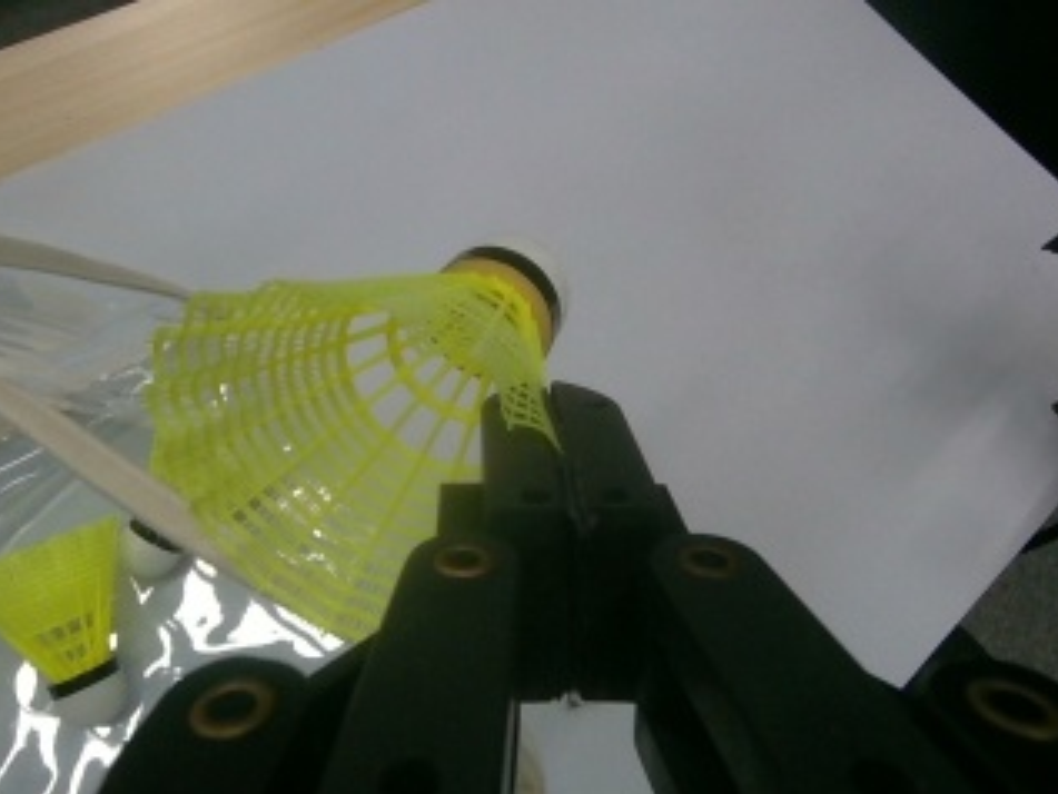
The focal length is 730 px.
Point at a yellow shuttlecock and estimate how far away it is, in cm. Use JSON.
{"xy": [38, 592], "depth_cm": 28.6}
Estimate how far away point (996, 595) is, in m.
1.178
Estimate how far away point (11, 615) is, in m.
0.281
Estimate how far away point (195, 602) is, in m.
0.325
